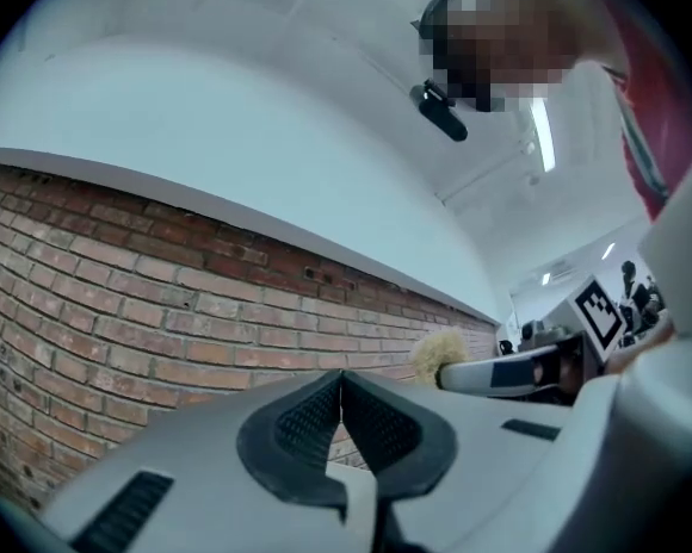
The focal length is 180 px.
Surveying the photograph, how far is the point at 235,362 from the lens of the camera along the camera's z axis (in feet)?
1.268

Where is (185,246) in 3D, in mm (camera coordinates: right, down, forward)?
(-450, -90, 402)

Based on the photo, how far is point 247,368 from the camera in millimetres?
400

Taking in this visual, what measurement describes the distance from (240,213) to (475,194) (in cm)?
317.5

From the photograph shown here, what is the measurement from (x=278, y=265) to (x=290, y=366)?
32.2 cm

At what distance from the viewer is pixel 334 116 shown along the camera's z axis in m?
1.107

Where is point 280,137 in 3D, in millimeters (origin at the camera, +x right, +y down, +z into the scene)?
(-263, -577, 616)

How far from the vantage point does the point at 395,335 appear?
0.813 meters

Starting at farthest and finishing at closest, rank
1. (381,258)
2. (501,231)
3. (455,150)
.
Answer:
1. (501,231)
2. (455,150)
3. (381,258)

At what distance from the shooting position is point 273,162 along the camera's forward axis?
0.535 metres

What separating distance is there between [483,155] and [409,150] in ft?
3.579

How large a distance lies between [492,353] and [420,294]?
2018 millimetres

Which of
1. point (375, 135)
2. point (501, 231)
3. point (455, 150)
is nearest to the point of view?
point (375, 135)

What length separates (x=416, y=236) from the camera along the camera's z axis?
41.23 inches

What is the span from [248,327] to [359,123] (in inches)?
74.18

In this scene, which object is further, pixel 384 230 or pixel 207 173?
pixel 384 230

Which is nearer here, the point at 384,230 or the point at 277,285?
the point at 277,285

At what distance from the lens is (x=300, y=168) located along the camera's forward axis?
0.608 meters

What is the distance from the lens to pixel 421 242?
1.063 meters

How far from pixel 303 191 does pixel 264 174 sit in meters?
0.139

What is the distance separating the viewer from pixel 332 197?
659 mm

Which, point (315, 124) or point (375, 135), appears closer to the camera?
point (315, 124)

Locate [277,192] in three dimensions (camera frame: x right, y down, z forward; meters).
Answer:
(-0.205, -0.256, 0.497)
